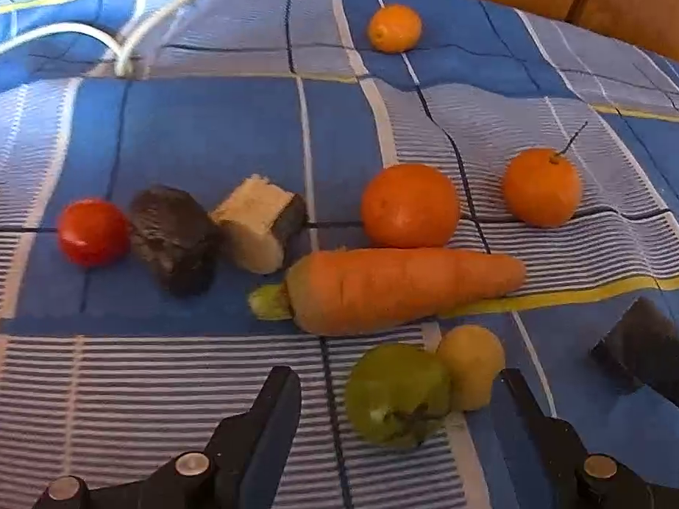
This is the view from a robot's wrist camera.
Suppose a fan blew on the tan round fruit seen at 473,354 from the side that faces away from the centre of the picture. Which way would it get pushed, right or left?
left

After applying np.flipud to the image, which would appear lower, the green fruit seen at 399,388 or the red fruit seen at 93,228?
the red fruit

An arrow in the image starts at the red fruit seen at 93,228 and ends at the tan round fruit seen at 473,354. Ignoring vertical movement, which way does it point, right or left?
right

